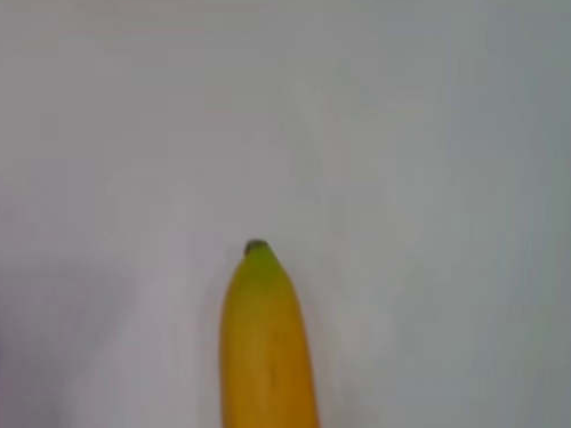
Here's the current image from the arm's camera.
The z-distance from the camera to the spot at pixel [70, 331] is 29 centimetres.
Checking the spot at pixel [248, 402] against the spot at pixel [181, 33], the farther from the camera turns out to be the spot at pixel [181, 33].
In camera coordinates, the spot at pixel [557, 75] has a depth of 35 centimetres.
